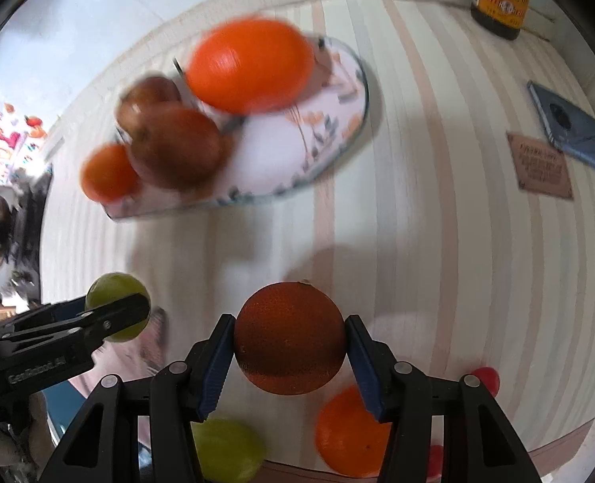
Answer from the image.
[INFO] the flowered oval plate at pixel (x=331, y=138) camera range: 13.8 cm
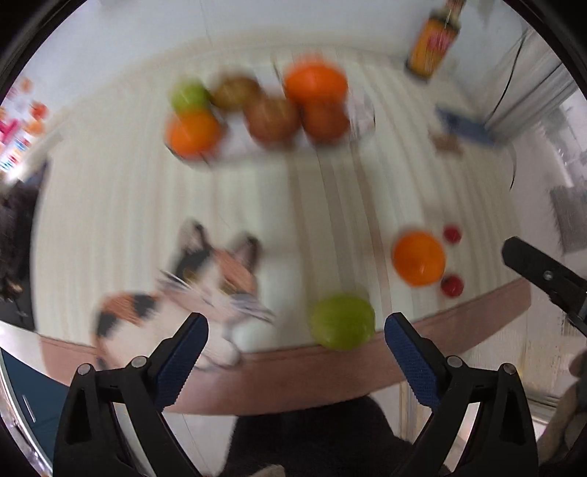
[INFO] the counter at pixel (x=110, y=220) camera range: 23.1 cm
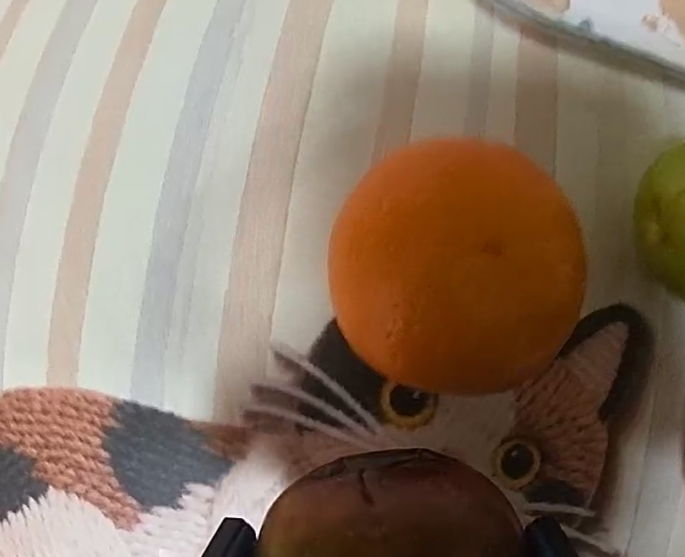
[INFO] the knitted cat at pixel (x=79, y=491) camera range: 14.8 cm
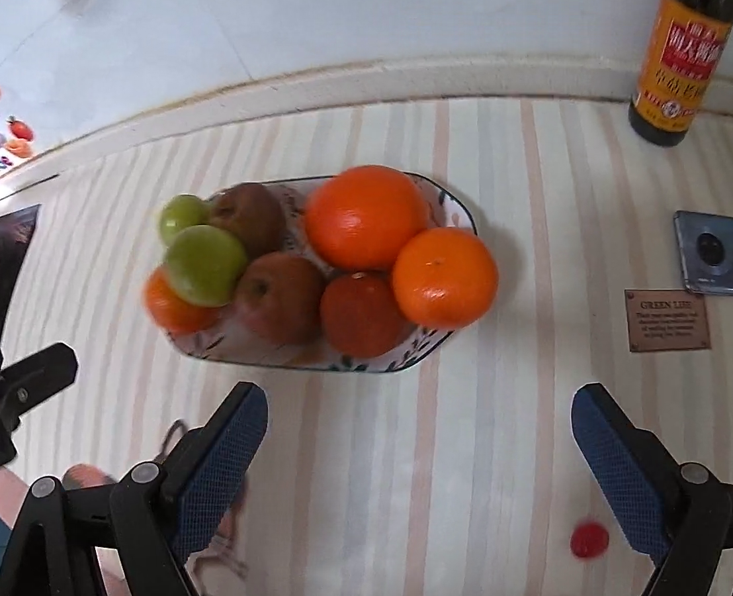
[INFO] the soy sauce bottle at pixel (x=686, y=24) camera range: 17.2 cm
